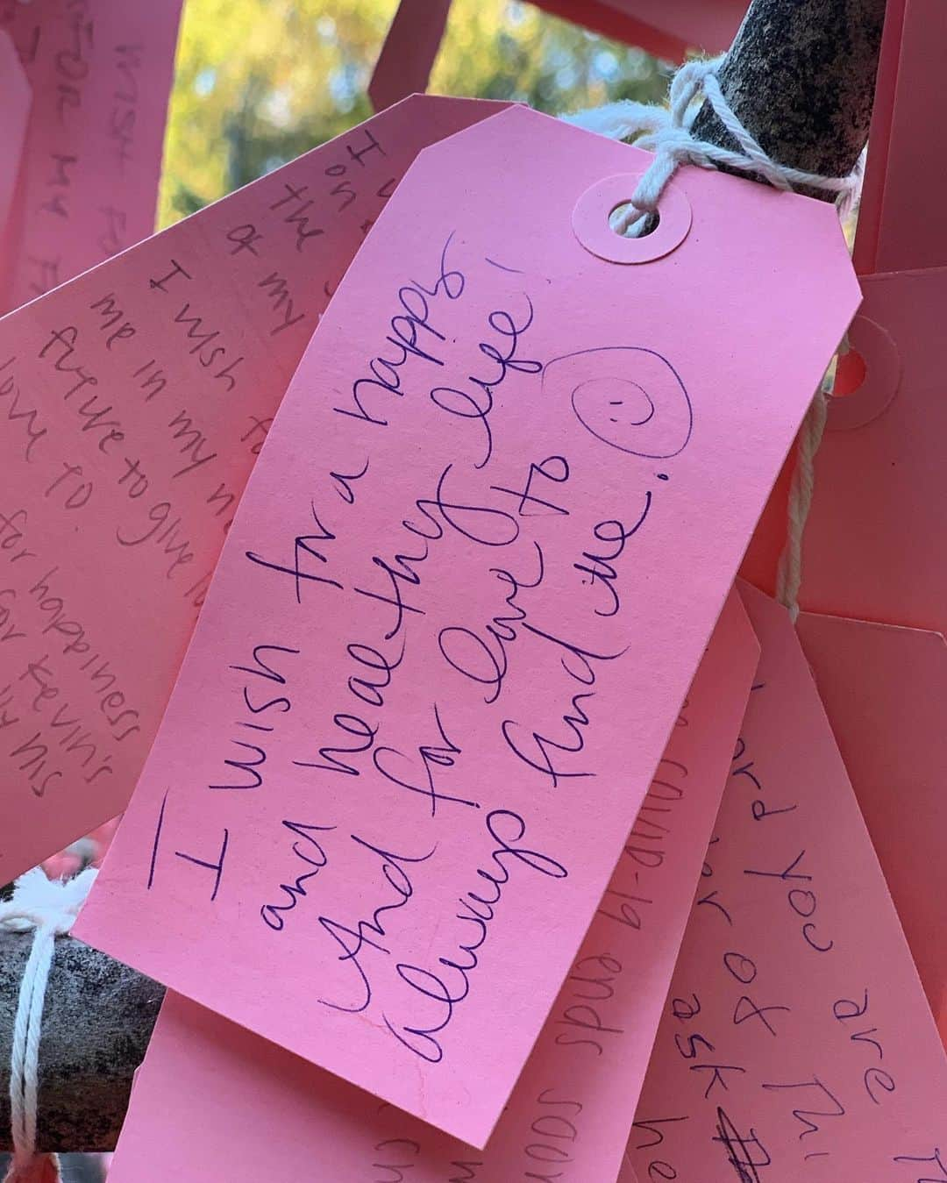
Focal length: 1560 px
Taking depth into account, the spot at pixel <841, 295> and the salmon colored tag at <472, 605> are 60 mm apart.
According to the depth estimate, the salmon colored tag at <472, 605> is 194 mm from the camera.
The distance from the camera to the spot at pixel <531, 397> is 197 mm.
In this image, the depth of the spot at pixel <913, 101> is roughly 215 mm.
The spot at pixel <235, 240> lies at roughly 210 mm from the camera.
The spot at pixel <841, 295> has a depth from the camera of 195 mm.
